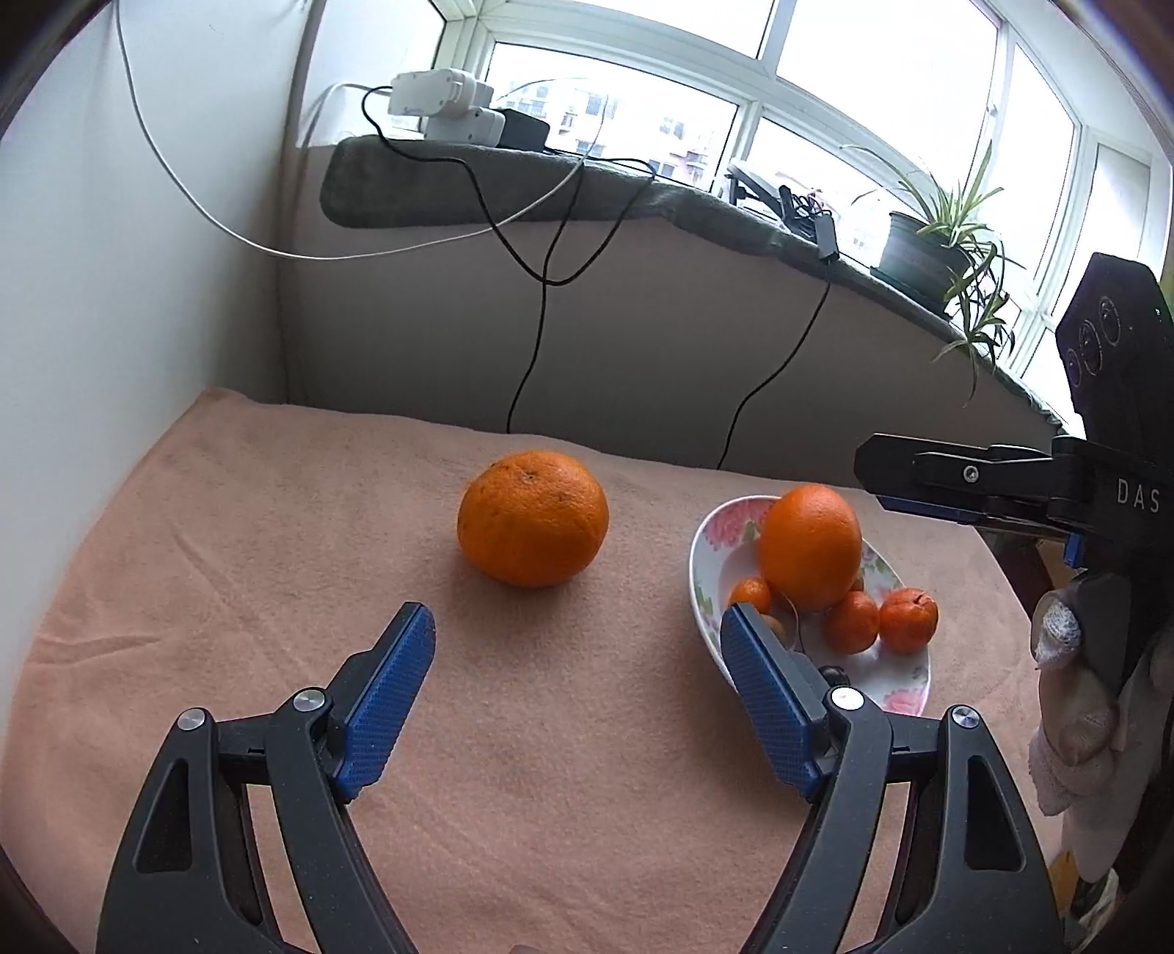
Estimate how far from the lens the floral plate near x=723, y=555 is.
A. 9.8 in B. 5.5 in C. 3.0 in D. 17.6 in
A.
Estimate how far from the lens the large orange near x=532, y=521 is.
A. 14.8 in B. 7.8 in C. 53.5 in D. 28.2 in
B.
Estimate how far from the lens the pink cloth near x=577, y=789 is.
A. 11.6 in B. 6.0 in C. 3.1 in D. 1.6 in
B.
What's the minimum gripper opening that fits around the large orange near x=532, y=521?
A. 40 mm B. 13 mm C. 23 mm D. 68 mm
D.
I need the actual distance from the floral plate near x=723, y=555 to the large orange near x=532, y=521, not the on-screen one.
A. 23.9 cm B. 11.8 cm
B.
